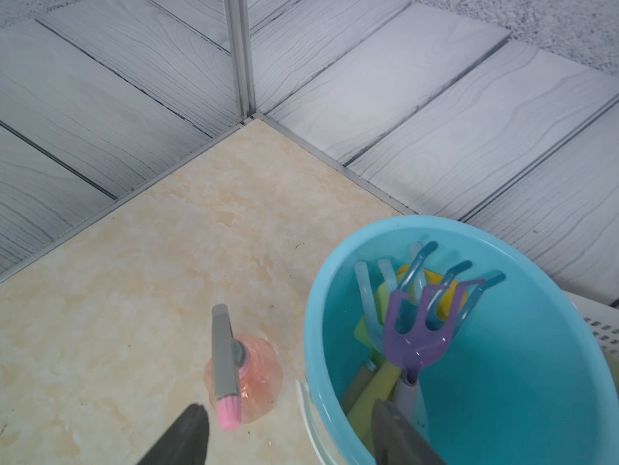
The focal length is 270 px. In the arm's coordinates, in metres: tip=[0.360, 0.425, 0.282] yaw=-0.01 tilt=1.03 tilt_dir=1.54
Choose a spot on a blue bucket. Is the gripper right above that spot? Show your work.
Blue bucket: at (523, 405)
Spot straight below the gripper: (287, 426)
Gap right in the image ≈ 0.200 m
Gap up in the image ≈ 0.012 m
Image right, in the arm's axes = (cos(yaw), sin(yaw)) = (cos(-0.01), sin(-0.01)) = (1.000, -0.010)
Image up, in the arm's axes = (-sin(yaw), cos(yaw)) = (0.010, 1.000)
Move = gap right × image right + gap up × image up = 0.200 × (1.000, -0.010) + 0.012 × (0.010, 1.000) = (0.200, 0.010) m
Goal = tip + move = (0.360, 0.425) + (0.200, 0.010) = (0.560, 0.435) m
Length of the move = √(0.200² + 0.010²) = 0.200 m
Lined up (within 0.02 m)? 0.200 ≥ 0.02, so no
